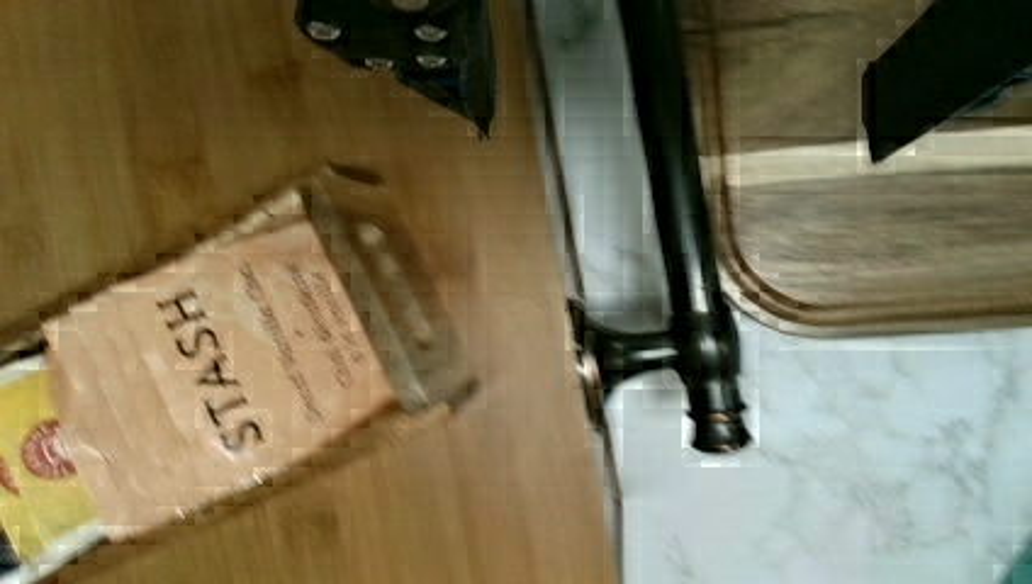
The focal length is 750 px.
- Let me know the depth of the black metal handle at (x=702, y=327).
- 0.290 m
